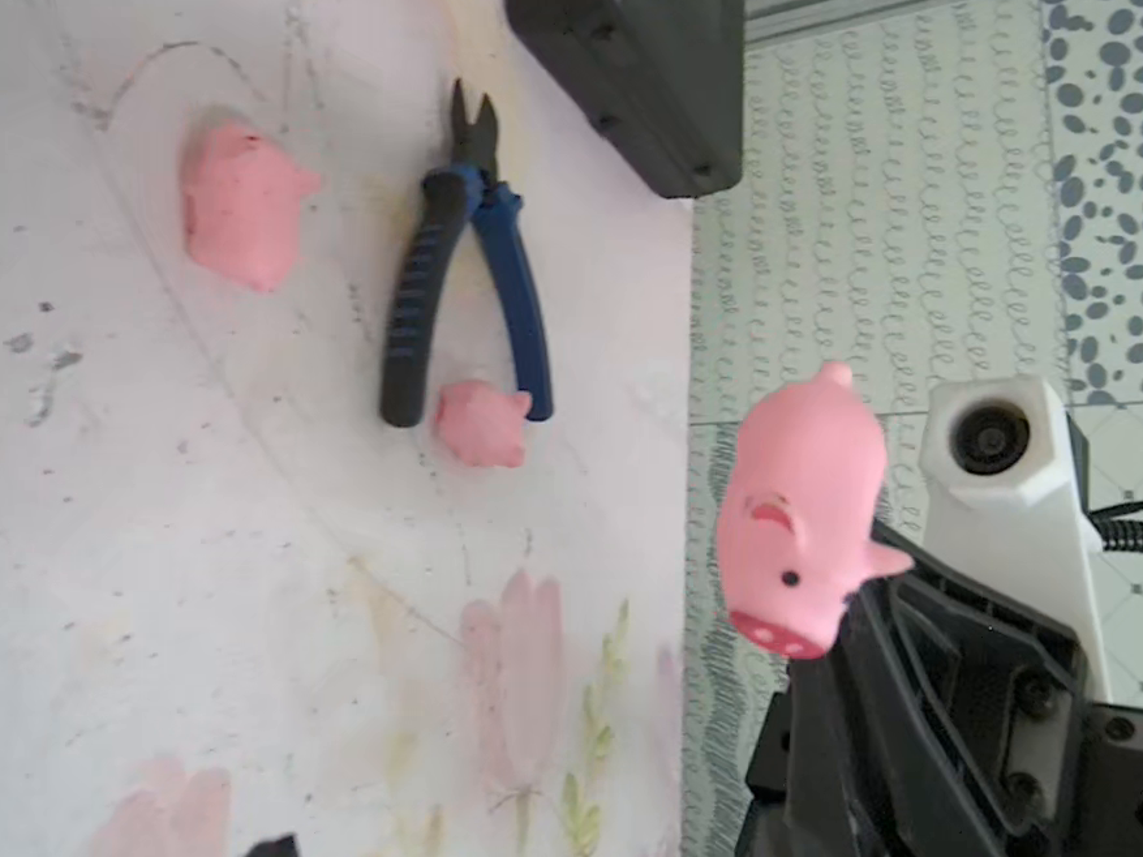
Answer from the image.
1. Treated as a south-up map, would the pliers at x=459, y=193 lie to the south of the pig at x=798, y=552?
yes
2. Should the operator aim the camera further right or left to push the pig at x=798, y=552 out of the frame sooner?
left
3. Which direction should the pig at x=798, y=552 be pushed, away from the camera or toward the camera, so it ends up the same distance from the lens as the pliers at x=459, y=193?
away from the camera
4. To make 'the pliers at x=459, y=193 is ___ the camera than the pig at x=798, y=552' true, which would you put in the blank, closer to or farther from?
farther from
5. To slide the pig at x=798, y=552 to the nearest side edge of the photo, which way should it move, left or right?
right
